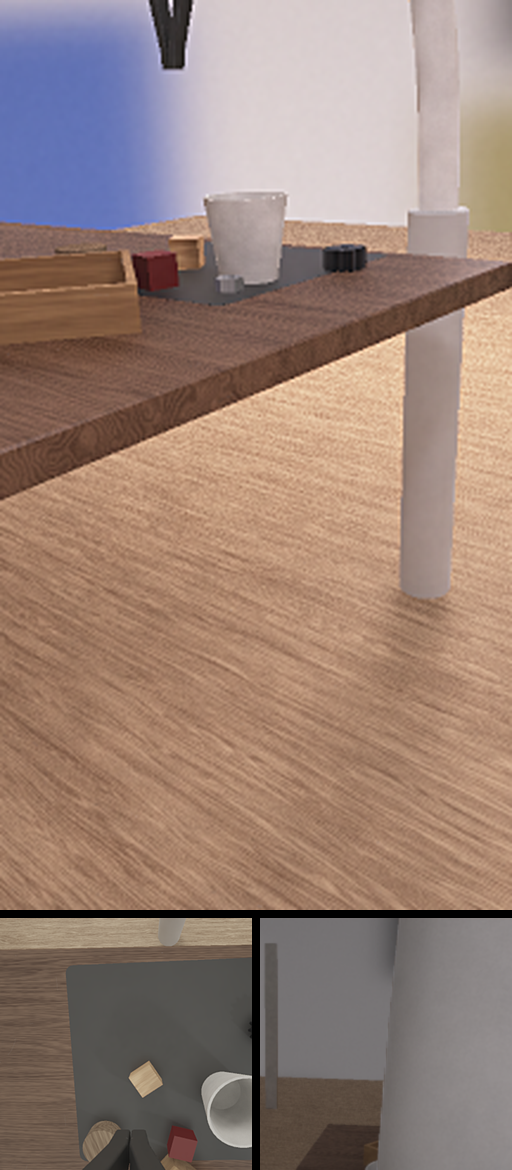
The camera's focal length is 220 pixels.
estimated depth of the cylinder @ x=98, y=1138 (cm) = 32.3
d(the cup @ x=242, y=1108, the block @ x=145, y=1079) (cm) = 14.9
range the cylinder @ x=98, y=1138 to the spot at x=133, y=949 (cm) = 28.2
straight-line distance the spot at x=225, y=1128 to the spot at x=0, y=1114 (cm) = 35.3
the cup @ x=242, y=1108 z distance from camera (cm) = 30.9
